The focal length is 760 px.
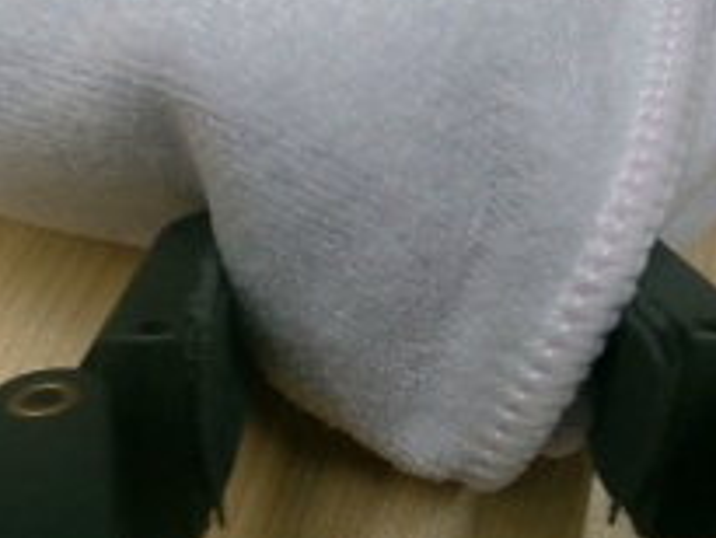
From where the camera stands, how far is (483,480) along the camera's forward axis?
87mm

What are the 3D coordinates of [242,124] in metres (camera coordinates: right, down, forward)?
(-0.013, -0.016, 0.084)

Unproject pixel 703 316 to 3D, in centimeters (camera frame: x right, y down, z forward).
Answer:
(3.3, 0.5, 7.3)

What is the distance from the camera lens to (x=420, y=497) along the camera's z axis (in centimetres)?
10.3

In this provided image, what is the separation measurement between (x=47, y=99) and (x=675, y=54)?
73 millimetres

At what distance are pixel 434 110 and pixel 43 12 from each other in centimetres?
4.8

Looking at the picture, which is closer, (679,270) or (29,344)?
(679,270)

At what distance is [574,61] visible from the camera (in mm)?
82

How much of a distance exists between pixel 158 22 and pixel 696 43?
2.41 inches

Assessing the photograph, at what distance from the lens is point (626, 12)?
3.39 inches

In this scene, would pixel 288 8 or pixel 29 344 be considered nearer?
pixel 288 8

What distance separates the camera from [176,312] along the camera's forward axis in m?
0.076

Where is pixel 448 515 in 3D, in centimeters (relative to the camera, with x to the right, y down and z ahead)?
(1.2, 3.3, 10.2)

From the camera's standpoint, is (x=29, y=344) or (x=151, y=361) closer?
(x=151, y=361)

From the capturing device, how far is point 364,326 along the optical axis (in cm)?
8.6

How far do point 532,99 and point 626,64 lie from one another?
1.2 cm

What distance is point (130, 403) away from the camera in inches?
2.83

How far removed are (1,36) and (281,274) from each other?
0.145ft

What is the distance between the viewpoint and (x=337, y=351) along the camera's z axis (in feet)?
0.289

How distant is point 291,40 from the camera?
0.269 ft
